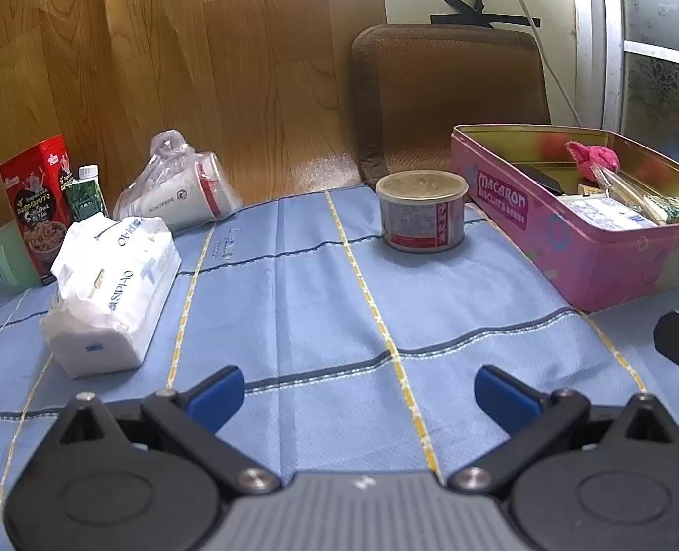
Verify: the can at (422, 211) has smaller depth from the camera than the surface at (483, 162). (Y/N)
Y
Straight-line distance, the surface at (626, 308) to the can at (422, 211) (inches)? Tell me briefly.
Measured point to point, the surface at (626, 308) and the can at (422, 211) are 7.5 in apart.
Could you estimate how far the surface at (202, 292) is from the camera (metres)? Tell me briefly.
Along the camera's viewing axis, the surface at (202, 292) is 0.316 m out.
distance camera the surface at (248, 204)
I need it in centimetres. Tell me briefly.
The surface at (248, 204) has a depth from the camera of 49.6 cm.
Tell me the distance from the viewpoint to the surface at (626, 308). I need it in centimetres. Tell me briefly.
The distance from the camera to the surface at (626, 308) is 22.3 cm.
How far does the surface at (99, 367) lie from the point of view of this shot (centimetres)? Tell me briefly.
From the lens, the surface at (99, 367) is about 23.3 cm away.
